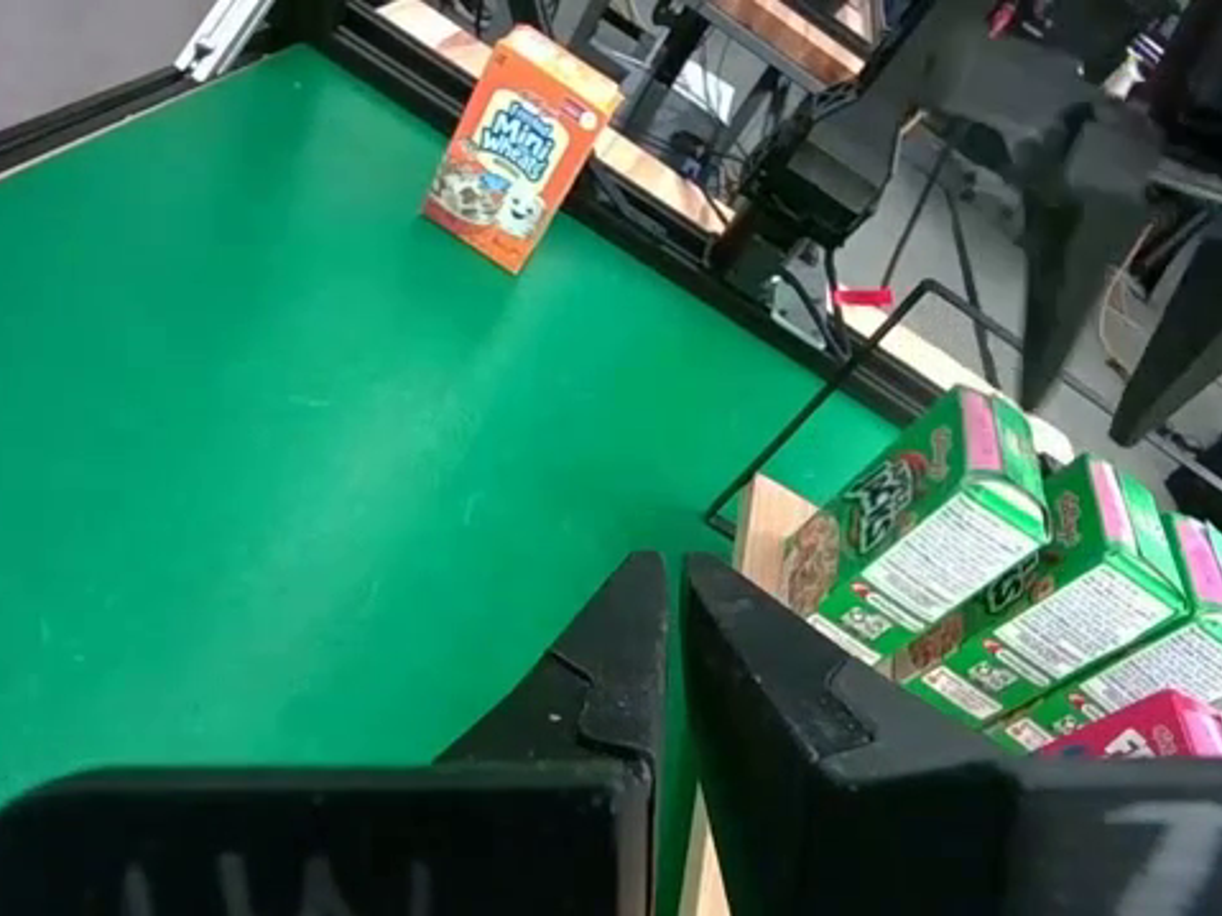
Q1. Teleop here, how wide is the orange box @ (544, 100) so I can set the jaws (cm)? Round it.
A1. 7 centimeters.

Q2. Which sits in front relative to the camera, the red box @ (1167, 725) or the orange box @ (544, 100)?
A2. The red box.

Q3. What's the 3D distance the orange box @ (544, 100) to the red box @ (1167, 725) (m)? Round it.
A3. 0.41 meters.

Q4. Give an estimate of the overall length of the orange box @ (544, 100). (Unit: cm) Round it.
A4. 12 centimeters.

